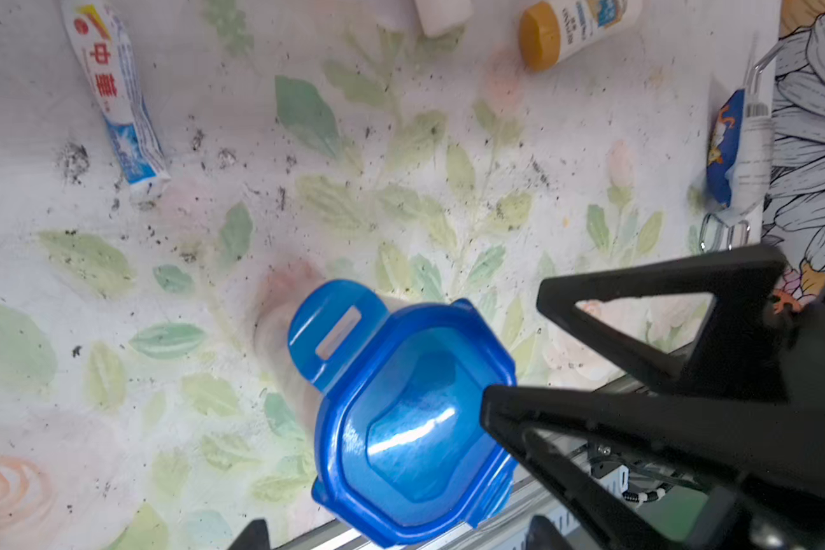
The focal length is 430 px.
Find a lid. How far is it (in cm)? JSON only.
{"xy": [414, 472], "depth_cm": 16.0}
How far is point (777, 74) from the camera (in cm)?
58.6
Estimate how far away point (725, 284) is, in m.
0.15
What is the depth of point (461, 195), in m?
0.33
